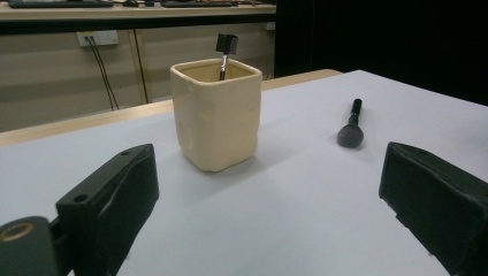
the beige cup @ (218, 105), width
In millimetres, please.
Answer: Around 94 millimetres.
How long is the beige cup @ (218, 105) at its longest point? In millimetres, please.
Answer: Around 136 millimetres.
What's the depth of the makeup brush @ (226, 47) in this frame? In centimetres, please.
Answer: Around 30 centimetres.
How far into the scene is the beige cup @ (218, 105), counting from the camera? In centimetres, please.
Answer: Around 24 centimetres.
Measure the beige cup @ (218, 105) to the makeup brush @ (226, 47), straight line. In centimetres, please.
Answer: Around 10 centimetres.
